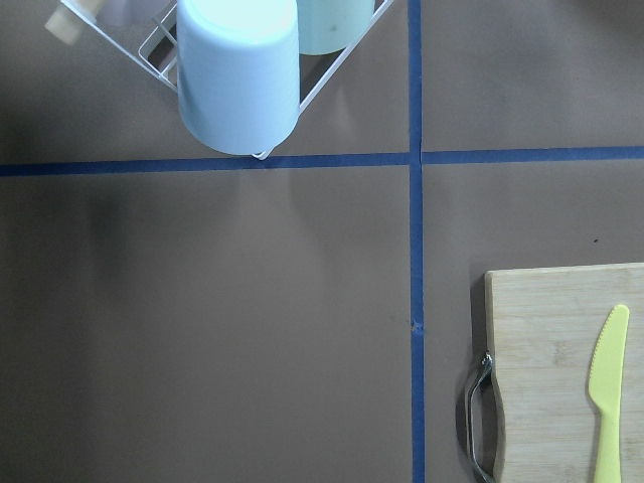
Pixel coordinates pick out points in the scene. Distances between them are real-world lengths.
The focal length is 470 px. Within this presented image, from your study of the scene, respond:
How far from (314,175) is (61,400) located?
0.897 feet

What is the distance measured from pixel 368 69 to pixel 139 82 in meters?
0.18

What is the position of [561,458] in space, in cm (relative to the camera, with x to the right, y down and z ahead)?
(17.6, 15.7, 34.3)

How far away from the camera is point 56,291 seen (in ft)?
1.24

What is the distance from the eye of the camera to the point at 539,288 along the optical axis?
34.3 cm

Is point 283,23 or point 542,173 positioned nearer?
point 283,23

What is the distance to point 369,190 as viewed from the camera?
1.192ft

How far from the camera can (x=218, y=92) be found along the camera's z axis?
23.7cm

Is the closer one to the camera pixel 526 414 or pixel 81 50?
pixel 526 414

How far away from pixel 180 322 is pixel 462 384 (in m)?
0.23

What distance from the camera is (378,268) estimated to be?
0.36m

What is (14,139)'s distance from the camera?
38.0 cm

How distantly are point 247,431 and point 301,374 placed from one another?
0.205 ft

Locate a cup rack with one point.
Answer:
(329,74)

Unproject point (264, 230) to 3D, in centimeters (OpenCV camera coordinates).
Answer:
(-4.6, -1.0, 36.9)

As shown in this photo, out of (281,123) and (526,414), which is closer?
(281,123)

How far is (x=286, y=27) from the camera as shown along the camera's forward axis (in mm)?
219

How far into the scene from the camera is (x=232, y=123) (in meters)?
0.25
